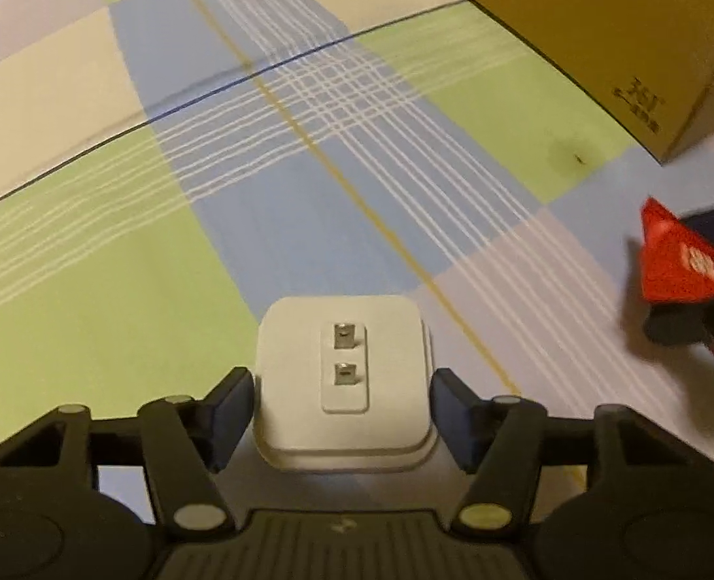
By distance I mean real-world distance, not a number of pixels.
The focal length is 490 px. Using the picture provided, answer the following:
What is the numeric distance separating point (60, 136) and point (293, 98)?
0.148m

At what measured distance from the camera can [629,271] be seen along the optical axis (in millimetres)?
210

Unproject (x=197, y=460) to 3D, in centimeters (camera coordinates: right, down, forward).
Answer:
(-2.8, 3.0, 7.9)

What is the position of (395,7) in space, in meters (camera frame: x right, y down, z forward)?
(0.029, -0.202, 0.308)

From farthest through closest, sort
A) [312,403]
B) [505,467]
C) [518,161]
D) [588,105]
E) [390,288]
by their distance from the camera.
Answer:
1. [588,105]
2. [518,161]
3. [390,288]
4. [312,403]
5. [505,467]

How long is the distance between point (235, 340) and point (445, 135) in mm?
152

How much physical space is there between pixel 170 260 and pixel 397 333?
12.0 centimetres

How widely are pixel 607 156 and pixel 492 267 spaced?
4.35 inches

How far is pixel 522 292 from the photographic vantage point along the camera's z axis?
0.206 metres

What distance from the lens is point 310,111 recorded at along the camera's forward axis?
258 millimetres

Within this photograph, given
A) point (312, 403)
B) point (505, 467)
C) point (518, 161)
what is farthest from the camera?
point (518, 161)

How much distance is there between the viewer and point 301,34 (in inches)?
11.46

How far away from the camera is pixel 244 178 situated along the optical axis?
0.235 m

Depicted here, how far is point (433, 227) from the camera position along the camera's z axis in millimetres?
222

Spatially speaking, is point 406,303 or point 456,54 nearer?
point 406,303

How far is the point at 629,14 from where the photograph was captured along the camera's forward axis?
0.203 meters

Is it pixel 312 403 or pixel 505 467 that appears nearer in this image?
pixel 505 467

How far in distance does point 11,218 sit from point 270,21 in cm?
21.4

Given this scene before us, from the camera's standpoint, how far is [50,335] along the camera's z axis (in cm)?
19.4

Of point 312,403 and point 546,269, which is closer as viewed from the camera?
point 312,403

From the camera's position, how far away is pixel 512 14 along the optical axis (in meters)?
0.286

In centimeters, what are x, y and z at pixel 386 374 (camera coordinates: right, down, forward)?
(0.9, 2.5, 14.4)
